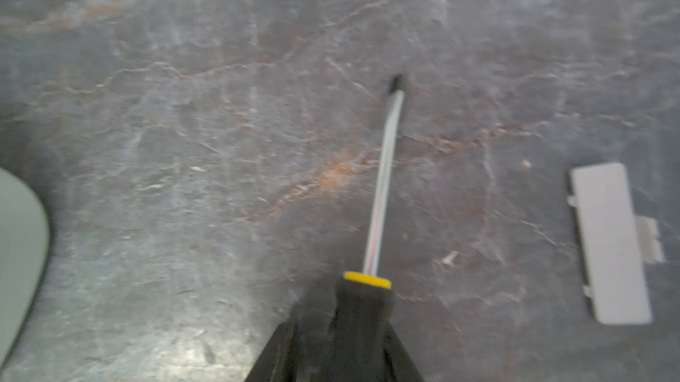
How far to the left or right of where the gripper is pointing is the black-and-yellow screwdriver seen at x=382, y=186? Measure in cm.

right by 1.9 cm

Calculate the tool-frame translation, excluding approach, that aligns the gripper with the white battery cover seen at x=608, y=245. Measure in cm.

right by 10.7 cm / up by 2.7 cm

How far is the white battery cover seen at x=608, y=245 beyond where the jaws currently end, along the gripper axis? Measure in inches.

approx. 0.8 in

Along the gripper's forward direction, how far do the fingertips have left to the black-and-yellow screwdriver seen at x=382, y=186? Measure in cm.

approx. 3.0 cm

